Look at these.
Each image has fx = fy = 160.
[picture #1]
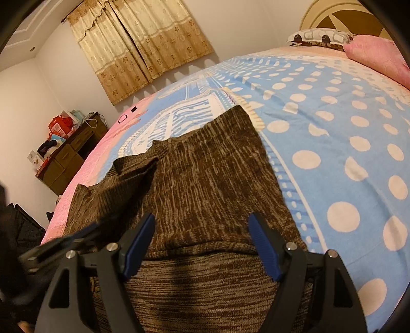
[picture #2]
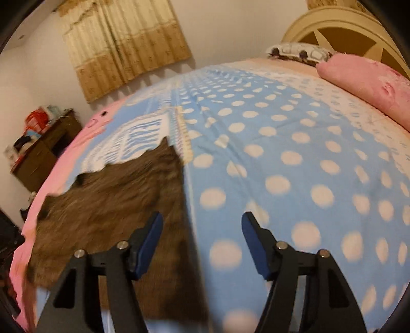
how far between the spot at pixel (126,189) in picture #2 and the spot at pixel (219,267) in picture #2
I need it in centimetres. 17.4 cm
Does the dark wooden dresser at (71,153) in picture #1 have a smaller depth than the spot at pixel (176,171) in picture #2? No
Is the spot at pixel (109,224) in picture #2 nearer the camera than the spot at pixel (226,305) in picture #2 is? No
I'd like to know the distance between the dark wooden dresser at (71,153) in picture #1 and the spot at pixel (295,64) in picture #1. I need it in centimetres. 193.8 cm
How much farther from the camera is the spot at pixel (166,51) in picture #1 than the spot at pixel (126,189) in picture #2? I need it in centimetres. 119.3 cm
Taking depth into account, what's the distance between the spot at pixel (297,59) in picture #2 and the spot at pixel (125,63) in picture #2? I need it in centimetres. 180.0 cm
